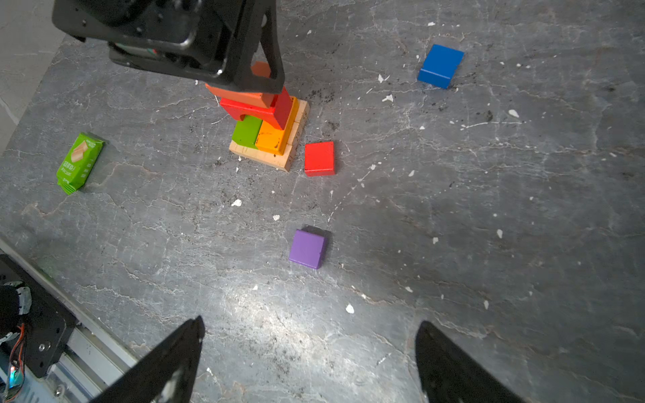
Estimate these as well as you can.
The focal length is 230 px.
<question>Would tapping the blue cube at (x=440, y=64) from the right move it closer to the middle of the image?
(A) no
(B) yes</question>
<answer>B</answer>
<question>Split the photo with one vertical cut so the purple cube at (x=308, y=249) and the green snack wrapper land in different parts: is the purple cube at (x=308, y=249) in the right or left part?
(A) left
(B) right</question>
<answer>B</answer>
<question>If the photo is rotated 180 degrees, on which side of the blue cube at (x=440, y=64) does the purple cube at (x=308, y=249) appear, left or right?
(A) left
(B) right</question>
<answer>B</answer>
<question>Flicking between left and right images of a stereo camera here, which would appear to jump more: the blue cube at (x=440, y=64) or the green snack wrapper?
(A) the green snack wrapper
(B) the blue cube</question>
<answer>B</answer>
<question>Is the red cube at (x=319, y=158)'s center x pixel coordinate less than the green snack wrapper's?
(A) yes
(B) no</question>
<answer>B</answer>
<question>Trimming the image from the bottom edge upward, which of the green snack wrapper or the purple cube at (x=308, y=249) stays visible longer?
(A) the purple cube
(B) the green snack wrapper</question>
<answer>B</answer>
